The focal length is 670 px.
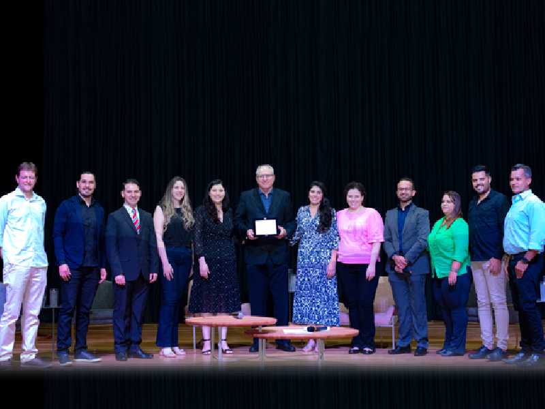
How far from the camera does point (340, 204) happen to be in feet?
32.5

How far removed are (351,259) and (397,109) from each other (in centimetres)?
448

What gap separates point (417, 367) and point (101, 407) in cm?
235

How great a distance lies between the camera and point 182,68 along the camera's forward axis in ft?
33.3

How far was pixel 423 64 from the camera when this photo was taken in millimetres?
9898

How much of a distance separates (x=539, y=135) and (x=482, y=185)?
480 cm

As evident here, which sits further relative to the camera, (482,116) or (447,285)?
(482,116)

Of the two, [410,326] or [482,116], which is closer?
[410,326]

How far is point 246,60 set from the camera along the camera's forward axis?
1009 centimetres

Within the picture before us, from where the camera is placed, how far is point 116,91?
1020cm

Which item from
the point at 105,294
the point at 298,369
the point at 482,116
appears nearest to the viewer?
the point at 298,369

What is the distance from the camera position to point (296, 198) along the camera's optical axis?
32.6 feet

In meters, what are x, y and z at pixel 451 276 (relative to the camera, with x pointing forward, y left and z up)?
(5.68, -1.52, -0.61)

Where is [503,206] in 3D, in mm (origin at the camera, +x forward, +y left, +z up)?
(5480, -1896, -20)

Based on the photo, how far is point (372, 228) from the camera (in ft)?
19.8

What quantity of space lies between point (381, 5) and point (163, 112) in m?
3.65

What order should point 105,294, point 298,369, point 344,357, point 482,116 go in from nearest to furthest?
1. point 298,369
2. point 344,357
3. point 105,294
4. point 482,116

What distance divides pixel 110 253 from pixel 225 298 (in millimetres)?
1101

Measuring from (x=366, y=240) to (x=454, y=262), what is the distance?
79 centimetres

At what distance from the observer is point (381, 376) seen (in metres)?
4.49

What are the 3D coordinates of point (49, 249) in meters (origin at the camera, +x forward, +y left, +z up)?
(10.05, 3.36, -0.68)

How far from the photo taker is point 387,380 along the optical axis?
4.34m

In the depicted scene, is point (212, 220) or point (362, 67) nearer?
point (212, 220)
